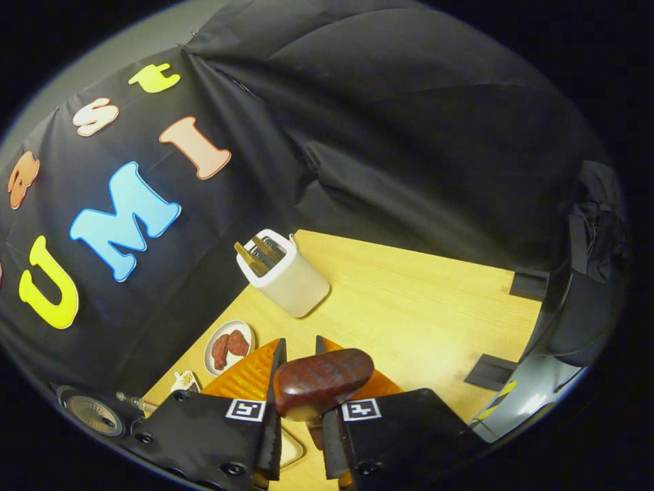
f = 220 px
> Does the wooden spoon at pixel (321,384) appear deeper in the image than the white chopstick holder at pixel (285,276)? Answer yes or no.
No.
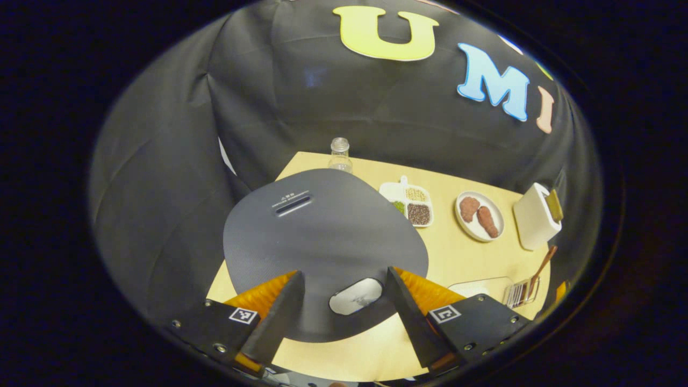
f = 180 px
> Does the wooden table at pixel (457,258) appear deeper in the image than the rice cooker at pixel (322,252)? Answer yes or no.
Yes.
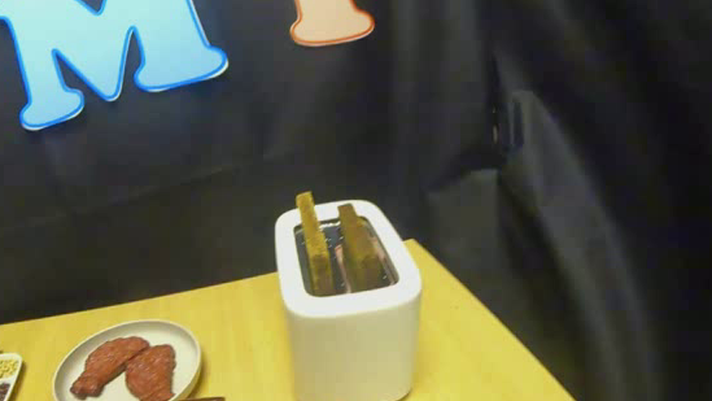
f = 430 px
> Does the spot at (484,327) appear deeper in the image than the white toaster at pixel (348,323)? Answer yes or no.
Yes.
